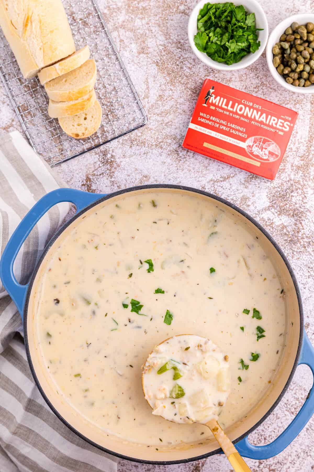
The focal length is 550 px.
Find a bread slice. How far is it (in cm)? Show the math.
Location: (64, 65)
Edge pixels: (39, 79), (89, 51)
Span in the image = √((89 - 39)² + (79 - 51)²) = 57 px
True span ≈ 6.0 cm
Depth = focal length × true span / span in the image = 550 × 6.0 / 57 = 57.9 cm
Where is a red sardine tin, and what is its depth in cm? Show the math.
Location: (239, 129)
Edge pixels: (193, 112), (285, 146)
Span in the image = √((285 - 193)² + (146 - 112)²) = 98 px
True span ≈ 11.0 cm
Depth = focal length × true span / span in the image = 550 × 11.0 / 98 = 61.7 cm
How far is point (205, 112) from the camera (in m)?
0.62
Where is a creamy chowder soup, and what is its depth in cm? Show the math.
Location: (152, 304)
Edge pixels: (45, 363), (265, 255)
Span in the image = √((265 - 45)² + (363 - 255)²) = 245 px
True span ≈ 25.7 cm
Depth = focal length × true span / span in the image = 550 × 25.7 / 245 = 57.7 cm
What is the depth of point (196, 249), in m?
0.58
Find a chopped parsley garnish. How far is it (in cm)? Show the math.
Location: (226, 32)
Edge pixels: (197, 17), (257, 48)
Span in the image = √((257 - 197)² + (48 - 17)²) = 68 px
True span ≈ 7.4 cm
Depth = focal length × true span / span in the image = 550 × 7.4 / 68 = 59.9 cm
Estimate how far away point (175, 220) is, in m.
0.58
